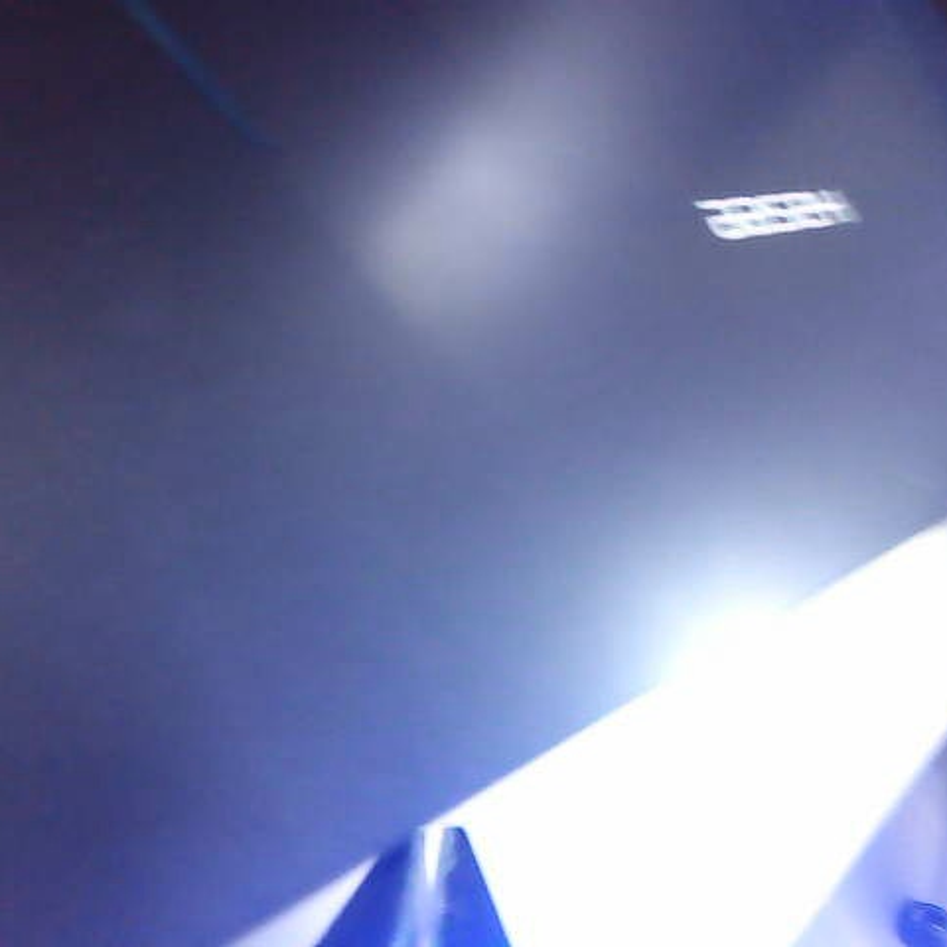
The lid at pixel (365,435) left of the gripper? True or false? true
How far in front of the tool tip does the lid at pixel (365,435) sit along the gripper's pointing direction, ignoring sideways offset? Something like 38 mm.
